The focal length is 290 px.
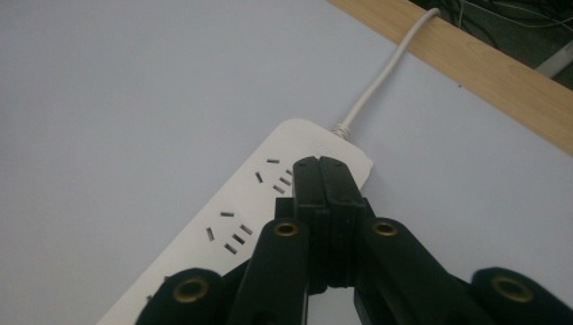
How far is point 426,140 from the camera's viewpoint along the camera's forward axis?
219 mm

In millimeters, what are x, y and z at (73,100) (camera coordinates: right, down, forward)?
(-178, -52, 245)

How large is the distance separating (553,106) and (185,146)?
1.035 ft

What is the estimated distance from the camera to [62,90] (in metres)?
0.251

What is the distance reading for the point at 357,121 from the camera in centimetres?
22.6

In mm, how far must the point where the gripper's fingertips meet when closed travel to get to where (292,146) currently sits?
70

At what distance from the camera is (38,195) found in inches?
7.93

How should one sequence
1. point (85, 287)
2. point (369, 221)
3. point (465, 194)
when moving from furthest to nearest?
point (465, 194)
point (85, 287)
point (369, 221)

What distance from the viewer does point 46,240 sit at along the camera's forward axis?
0.186 meters

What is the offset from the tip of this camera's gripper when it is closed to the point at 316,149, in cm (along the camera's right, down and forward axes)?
(1.0, -1.7, 6.7)

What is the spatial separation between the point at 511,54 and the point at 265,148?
1.446 m

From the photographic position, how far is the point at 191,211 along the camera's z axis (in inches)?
7.61

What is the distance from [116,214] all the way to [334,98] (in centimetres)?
18.1

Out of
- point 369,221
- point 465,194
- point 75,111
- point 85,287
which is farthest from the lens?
point 75,111

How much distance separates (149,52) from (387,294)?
29.1cm

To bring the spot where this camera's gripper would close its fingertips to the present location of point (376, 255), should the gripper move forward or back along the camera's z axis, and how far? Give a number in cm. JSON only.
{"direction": "back", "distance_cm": 5.0}

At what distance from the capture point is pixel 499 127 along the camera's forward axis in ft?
0.732

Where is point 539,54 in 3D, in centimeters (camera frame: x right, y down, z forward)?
(104.0, -44.3, 119.1)

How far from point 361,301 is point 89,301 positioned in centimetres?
16.8

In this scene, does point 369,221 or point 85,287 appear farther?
point 85,287

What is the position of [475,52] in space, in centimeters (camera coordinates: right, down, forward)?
(19.1, -11.2, 29.2)

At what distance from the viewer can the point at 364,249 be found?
0.224 feet

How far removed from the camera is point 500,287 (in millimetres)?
55

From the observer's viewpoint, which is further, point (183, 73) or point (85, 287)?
point (183, 73)

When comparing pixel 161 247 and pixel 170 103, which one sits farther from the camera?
pixel 170 103

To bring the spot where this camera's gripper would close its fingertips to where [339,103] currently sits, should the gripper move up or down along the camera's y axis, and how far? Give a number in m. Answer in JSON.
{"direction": "up", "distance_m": 0.056}

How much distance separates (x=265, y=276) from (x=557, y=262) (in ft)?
0.680
